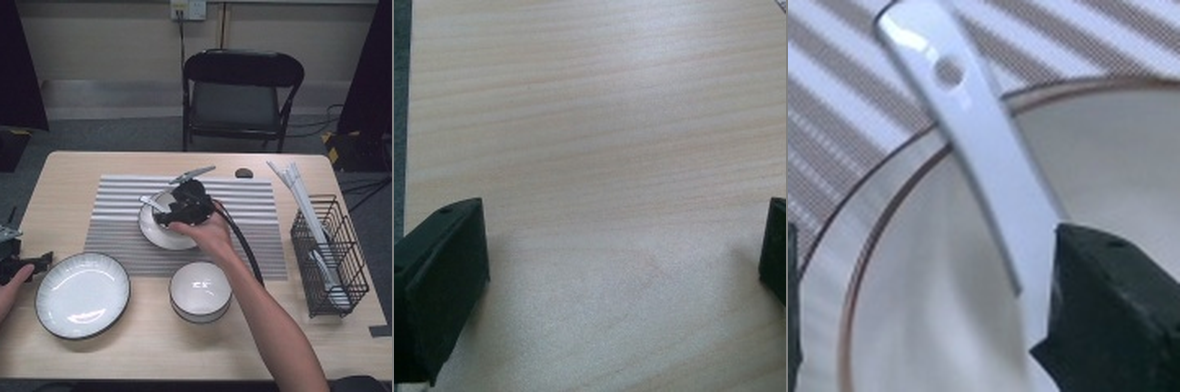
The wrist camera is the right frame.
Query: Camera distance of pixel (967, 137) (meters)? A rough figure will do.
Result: 0.14 meters.
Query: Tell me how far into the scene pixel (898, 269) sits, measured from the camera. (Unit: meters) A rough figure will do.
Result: 0.14 meters.
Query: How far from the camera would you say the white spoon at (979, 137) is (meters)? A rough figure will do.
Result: 0.14 meters.
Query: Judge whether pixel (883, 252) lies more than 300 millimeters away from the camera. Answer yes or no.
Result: No.
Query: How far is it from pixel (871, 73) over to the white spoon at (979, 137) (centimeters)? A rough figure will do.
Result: 13 centimeters.
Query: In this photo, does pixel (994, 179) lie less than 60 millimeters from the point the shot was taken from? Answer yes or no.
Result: No.
